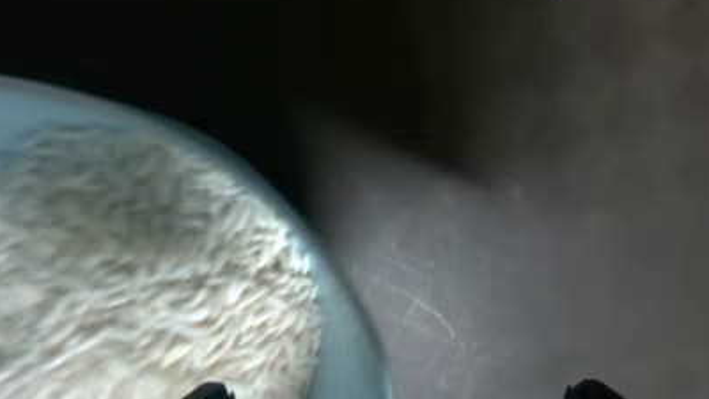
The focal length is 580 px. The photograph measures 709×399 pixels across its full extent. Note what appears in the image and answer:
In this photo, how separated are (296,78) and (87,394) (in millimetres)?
84

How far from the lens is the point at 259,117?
12.6 cm

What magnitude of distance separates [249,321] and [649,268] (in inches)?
4.02

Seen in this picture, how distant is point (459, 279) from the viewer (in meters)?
0.14

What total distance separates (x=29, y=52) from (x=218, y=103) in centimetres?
3.7

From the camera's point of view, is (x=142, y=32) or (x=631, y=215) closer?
(x=142, y=32)

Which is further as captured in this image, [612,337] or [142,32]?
[612,337]

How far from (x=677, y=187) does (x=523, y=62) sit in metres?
0.05

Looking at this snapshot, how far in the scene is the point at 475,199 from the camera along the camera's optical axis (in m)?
0.14

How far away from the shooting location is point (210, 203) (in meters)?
0.12

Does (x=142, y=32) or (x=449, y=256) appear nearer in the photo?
(x=142, y=32)

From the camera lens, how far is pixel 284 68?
0.12 meters

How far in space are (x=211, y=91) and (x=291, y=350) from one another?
5.9cm

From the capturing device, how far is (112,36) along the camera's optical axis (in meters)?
0.12

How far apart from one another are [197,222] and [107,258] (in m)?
0.02

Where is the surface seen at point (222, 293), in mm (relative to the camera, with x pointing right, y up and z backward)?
(-28, -20, -126)

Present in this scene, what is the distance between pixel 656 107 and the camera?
0.13 meters

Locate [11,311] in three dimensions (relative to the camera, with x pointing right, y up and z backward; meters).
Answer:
(-0.071, -0.023, -0.125)

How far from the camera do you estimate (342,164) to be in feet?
0.43

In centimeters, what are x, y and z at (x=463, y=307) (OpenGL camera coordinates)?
(2.8, -2.8, -14.5)

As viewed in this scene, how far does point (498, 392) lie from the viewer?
154 millimetres
